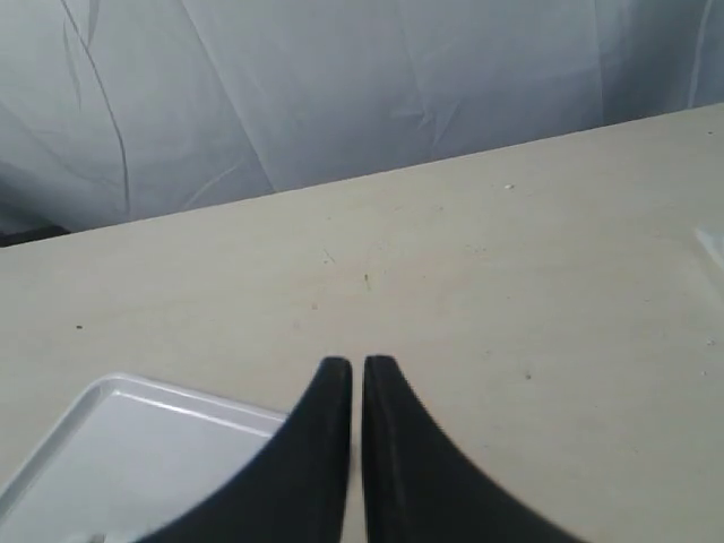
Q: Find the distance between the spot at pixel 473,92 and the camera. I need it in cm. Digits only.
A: 71.8
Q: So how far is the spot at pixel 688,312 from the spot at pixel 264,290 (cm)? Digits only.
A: 37.2
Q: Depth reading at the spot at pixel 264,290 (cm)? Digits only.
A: 56.4
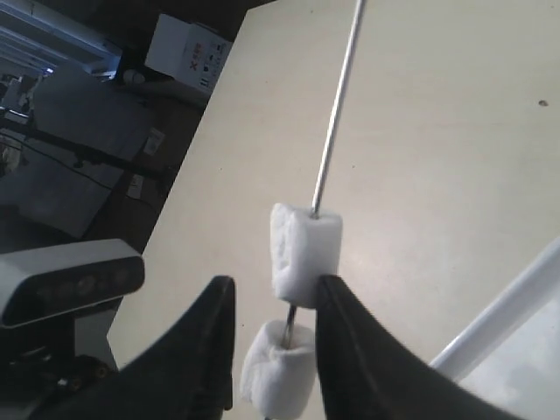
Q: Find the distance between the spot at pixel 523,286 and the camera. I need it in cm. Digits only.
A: 27.5
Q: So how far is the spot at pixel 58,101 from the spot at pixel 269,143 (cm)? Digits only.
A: 150.4
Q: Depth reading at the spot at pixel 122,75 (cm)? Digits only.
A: 198.3
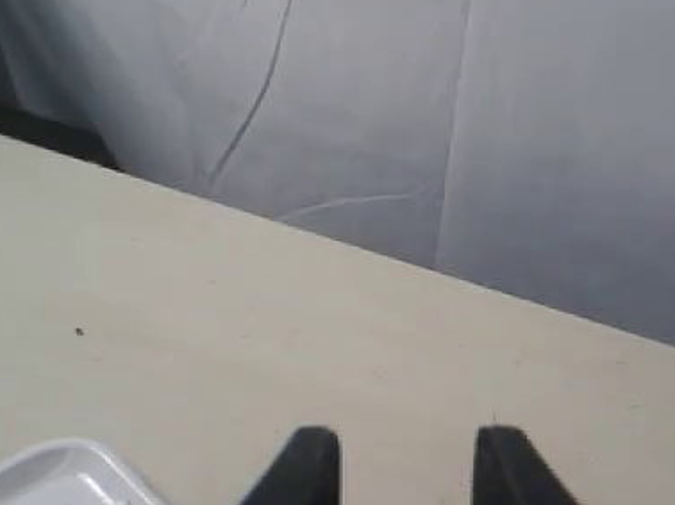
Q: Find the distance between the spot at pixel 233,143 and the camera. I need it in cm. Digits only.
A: 86.3
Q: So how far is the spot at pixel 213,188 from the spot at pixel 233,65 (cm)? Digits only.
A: 13.9
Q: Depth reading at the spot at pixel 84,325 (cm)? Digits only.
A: 58.7
